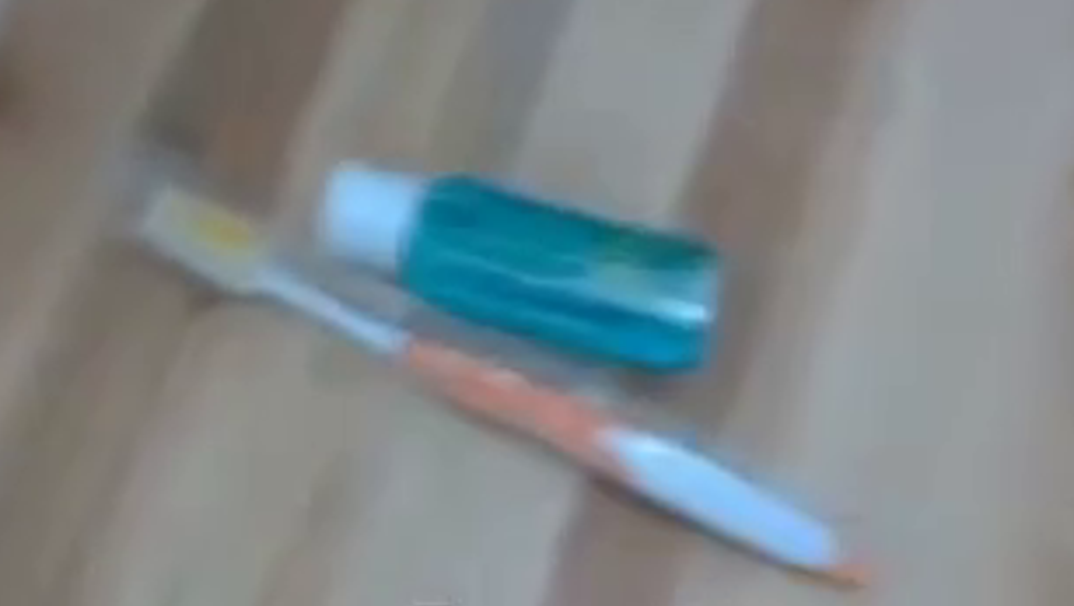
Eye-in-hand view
**Question:** Width of the teal bottle please. Answer in cm. Tell me briefly.
**Answer:** 3.1 centimeters, roughly.

**Question:** Tell me how long the teal bottle is, end to end. Answer in cm. Answer in a sentence.
**Answer:** It's 9.2 centimeters long.

**Question:** What distance separates the teal bottle from the camera? Answer in cm. Tell me briefly.
**Answer:** Close to 25.5 centimeters.

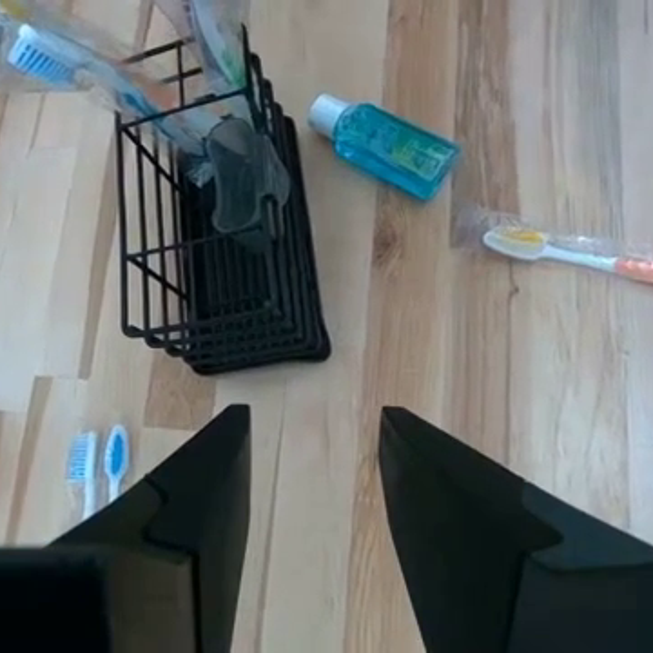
**Question:** Width of the small blue bottle please. Answer in cm. Tell me briefly.
**Answer:** 3.5 centimeters, roughly.

**Question:** Tell me how long the small blue bottle is, end to end. Answer in cm. Answer in a sentence.
**Answer:** It's 9.1 centimeters long.

**Question:** What distance separates the blue-bristled toothbrush at (116, 461) from the camera? Answer in cm. Tell me briefly.
**Answer:** Close to 35.2 centimeters.

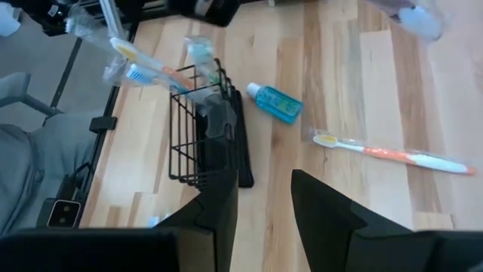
**Question:** What distance separates the toothbrush at (425, 161) from the camera? Answer in cm. Tell me briefly.
**Answer:** Close to 29.3 centimeters.

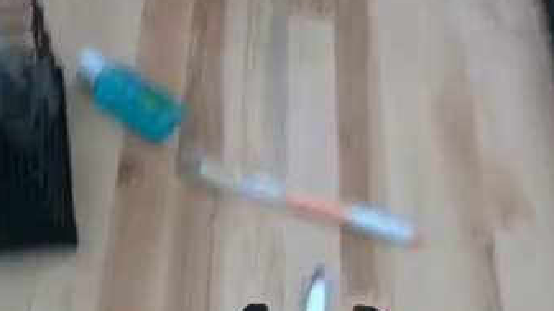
**Question:** What distance separates the blue-bristled toothbrush at (316, 305) from the camera? Answer in cm. Tell me briefly.
**Answer:** Close to 39.3 centimeters.

